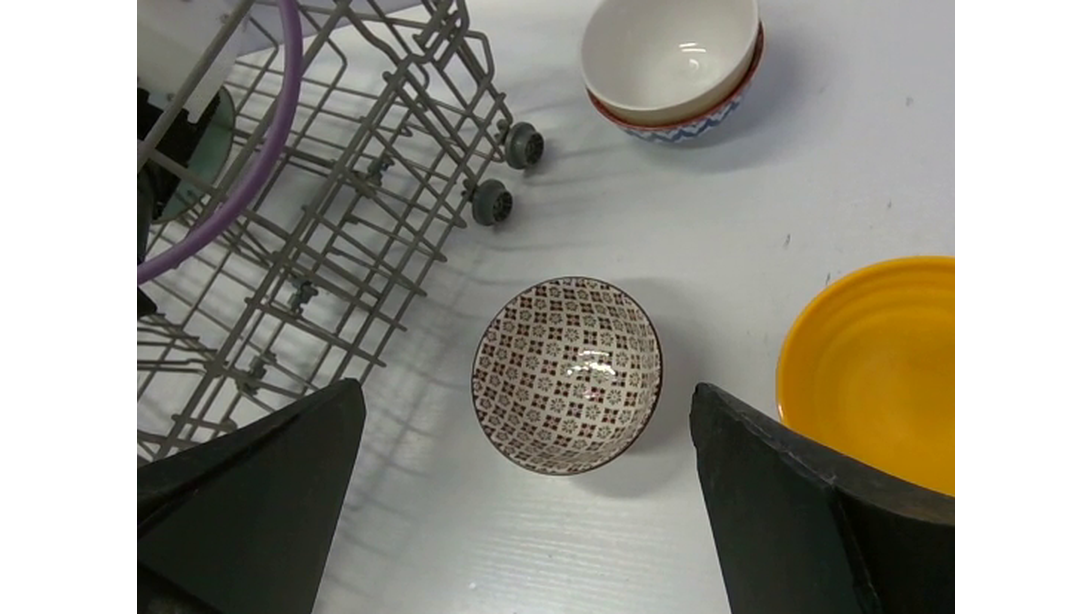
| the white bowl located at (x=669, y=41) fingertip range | 34.3cm |
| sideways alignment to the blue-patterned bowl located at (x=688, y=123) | Right by 9.5cm |
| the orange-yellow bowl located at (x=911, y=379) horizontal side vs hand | Right |
